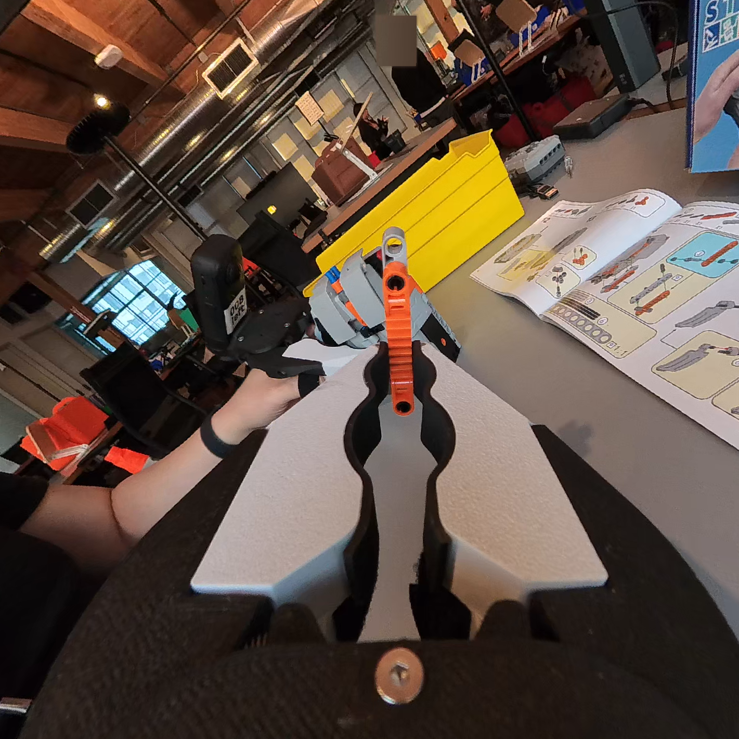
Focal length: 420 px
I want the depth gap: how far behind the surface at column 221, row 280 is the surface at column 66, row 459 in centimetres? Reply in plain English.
With the surface at column 221, row 280 set to zero depth, the surface at column 66, row 459 sits at 234.4 cm.
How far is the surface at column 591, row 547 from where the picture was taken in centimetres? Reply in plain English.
The surface at column 591, row 547 lies at roughly 6.5 cm from the camera.
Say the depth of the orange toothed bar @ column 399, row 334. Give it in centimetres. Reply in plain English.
The z-distance from the camera to the orange toothed bar @ column 399, row 334 is 13.2 cm.
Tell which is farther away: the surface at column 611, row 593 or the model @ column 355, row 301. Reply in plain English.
Between the surface at column 611, row 593 and the model @ column 355, row 301, the object deeper in the scene is the model @ column 355, row 301.
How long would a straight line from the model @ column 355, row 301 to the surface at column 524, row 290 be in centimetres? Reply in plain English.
Measured point to point, the model @ column 355, row 301 and the surface at column 524, row 290 are 13.4 cm apart.
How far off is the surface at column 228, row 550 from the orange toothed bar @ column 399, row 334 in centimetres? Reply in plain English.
The distance from the orange toothed bar @ column 399, row 334 to the surface at column 228, row 550 is 8.1 cm.
